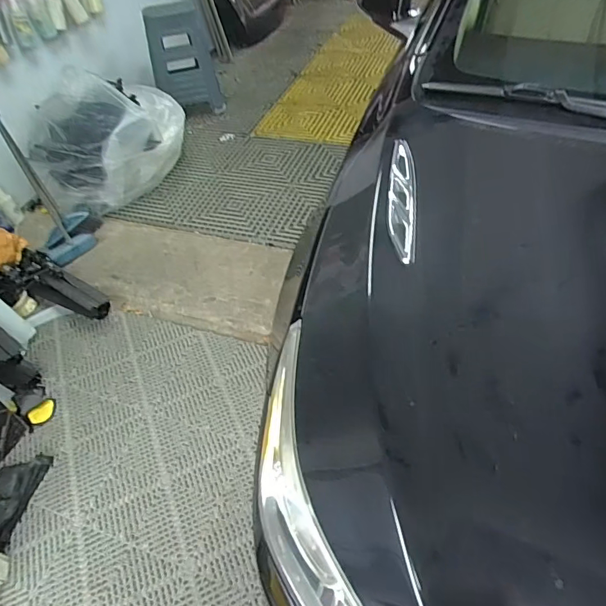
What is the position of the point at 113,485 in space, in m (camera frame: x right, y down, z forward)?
(-0.577, 0.556, 1.366)

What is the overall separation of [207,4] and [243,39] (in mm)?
320

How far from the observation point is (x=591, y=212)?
706mm

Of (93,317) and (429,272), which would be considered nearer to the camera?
(429,272)

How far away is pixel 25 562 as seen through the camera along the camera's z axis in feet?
3.91

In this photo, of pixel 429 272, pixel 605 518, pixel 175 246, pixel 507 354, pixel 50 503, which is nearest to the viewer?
pixel 605 518

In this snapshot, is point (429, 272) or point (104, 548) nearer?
point (429, 272)

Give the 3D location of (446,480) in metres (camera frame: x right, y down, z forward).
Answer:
(0.184, 0.228, 0.576)

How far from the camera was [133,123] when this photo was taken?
164.3 cm

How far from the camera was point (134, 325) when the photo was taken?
1.67m

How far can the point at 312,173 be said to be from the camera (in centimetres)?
218.2

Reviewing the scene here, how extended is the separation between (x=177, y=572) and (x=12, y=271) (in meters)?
1.04

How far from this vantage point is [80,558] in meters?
1.23

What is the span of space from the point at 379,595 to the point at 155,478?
1.01m

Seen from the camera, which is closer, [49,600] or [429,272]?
[429,272]

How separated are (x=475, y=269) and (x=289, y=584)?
0.59 m

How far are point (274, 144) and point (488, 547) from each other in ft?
6.82

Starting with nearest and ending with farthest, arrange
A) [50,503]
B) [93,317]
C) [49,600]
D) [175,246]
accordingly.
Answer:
[49,600] < [50,503] < [93,317] < [175,246]

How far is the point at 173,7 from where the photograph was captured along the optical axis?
1.94 metres

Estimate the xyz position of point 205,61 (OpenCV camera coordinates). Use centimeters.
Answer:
(-46.1, -114.0, 212.2)

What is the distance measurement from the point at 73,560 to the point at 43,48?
1.67 metres

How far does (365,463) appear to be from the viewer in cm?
61.1

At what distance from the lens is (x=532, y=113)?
90.9cm
